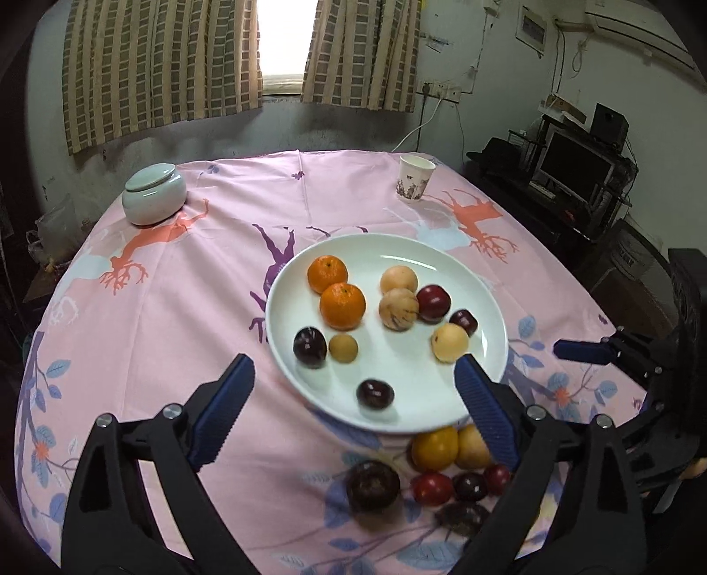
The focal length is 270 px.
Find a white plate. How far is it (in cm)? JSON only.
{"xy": [416, 380], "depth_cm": 24.3}
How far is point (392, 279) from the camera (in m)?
0.30
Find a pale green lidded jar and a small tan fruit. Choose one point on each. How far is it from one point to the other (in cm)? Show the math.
Pale green lidded jar: pixel (154, 193), depth ≈ 36.1 cm
Small tan fruit: pixel (343, 348), depth ≈ 23.7 cm
Difference across the image ≈ 39.8 cm
Depth difference = 36.1 − 23.7 = 12.4 cm
Straight-line distance = √(difference across the image² + depth difference²) = √(39.8² + 12.4²) = 41.7 cm
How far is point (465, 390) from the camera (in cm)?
9.9
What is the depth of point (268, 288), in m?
0.31
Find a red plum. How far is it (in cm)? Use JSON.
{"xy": [434, 303], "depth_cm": 27.6}
